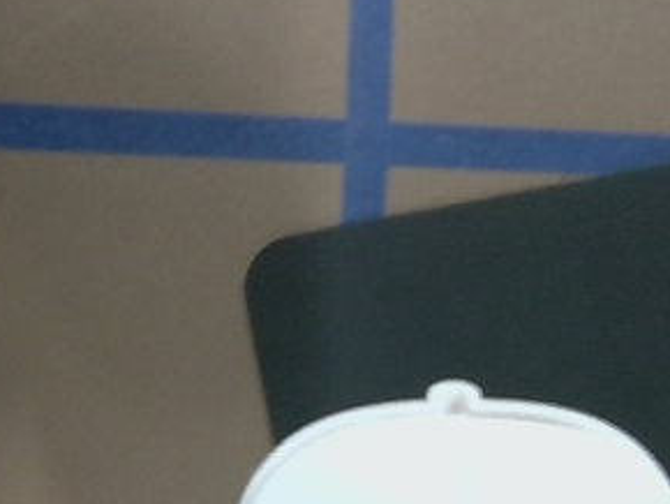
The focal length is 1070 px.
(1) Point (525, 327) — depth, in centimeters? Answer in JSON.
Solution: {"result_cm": 23.4}
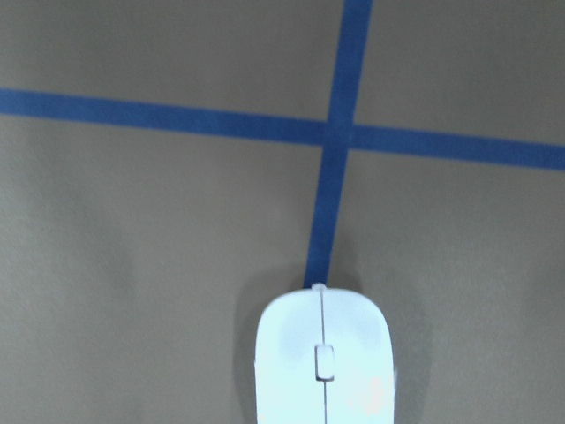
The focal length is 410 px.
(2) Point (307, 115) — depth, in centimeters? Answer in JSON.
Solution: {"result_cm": 15.5}
